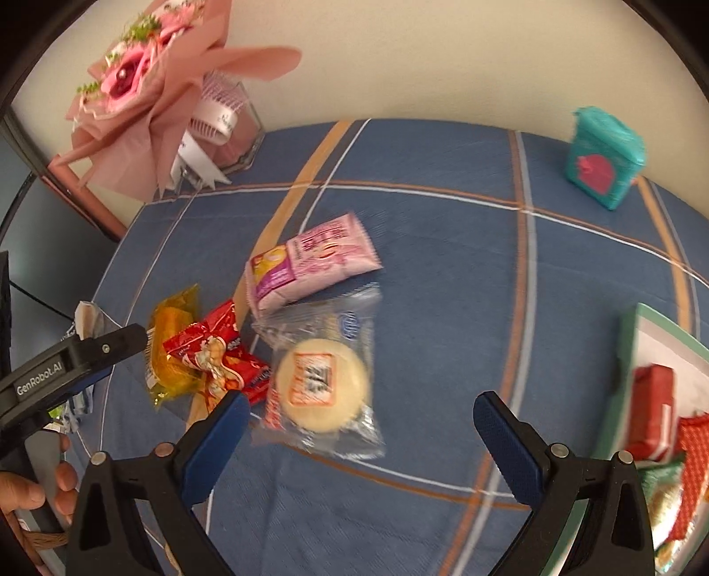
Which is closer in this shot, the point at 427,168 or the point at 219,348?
the point at 219,348

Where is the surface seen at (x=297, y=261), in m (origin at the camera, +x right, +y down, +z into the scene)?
(-0.044, -0.036, 0.187)

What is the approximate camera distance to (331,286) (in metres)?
0.209

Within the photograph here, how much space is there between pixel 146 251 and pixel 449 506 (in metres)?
0.469

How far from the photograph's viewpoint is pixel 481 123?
0.284 metres

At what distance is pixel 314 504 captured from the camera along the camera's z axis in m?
0.151

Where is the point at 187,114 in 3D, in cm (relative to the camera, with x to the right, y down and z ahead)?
(-15.0, -17.3, 15.4)

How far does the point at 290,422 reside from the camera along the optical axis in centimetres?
14.5

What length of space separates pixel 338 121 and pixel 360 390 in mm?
360

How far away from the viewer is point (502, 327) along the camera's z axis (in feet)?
0.554

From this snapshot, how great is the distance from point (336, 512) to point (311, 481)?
28 millimetres

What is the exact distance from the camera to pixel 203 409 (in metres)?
0.195

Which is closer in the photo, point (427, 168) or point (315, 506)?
point (315, 506)

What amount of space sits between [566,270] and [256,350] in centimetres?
25.7

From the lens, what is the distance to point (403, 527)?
0.134 metres

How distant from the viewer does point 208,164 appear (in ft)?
0.845

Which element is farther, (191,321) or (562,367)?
(191,321)
